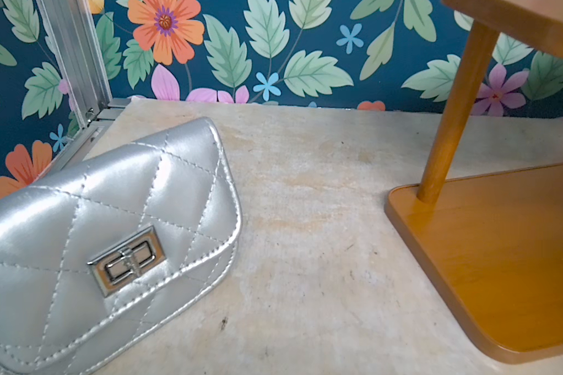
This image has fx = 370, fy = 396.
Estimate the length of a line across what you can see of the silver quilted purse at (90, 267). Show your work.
Physical span ≈ 9.3 cm
Edges: (48, 176), (127, 348)
Span in pixels = sqrt((127 - 48)^2 + (348 - 176)^2) = 189 px
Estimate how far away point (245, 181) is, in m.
0.32
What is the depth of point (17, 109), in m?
0.38
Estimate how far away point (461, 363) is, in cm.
19.7
